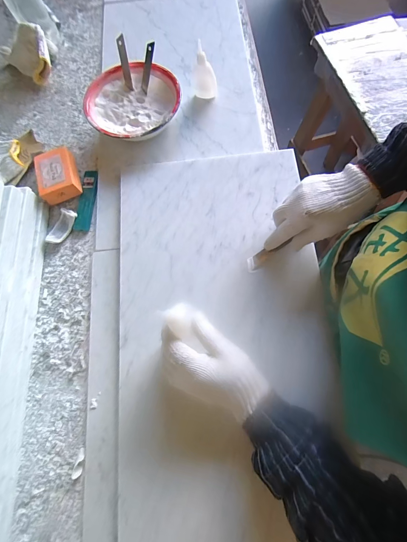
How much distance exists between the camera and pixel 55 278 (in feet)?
1.545

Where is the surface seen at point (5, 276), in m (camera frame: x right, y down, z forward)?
(-0.276, 0.006, 0.415)

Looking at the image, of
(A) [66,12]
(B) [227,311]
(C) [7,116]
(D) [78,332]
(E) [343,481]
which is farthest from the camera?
(A) [66,12]

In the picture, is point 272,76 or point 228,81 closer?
point 228,81

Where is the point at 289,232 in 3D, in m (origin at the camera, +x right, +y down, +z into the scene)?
(0.115, -0.052, 0.351)

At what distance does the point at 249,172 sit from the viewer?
18.20 inches

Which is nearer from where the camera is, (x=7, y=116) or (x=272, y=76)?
(x=7, y=116)

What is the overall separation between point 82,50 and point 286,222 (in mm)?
615

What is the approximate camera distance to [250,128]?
1.631 ft

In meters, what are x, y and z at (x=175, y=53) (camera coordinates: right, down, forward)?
(-0.057, -0.452, 0.562)

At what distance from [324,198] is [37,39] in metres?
0.635

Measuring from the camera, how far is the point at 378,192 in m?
0.311

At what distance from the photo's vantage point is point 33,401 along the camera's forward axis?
0.422 meters

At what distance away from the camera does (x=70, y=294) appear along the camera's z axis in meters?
0.460

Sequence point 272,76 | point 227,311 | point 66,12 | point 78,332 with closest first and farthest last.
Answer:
1. point 227,311
2. point 78,332
3. point 66,12
4. point 272,76

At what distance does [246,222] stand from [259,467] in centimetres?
31.8

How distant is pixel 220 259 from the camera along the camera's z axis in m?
0.420

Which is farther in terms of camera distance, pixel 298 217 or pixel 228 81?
pixel 228 81

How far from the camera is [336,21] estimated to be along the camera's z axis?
137.9cm

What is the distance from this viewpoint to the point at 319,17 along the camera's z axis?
4.572 feet

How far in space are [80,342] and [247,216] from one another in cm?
32.3

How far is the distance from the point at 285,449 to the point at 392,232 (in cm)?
25.3

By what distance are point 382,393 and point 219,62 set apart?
0.632 meters
